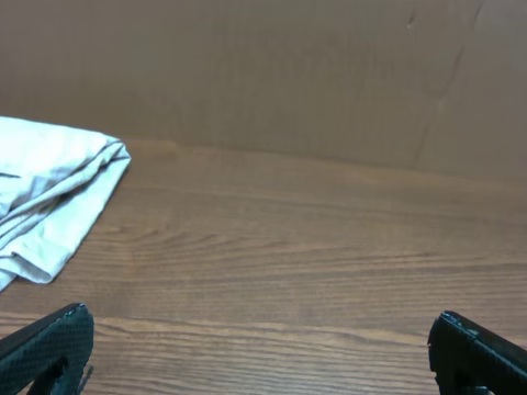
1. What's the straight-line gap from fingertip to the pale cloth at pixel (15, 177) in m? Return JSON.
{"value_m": 0.361}
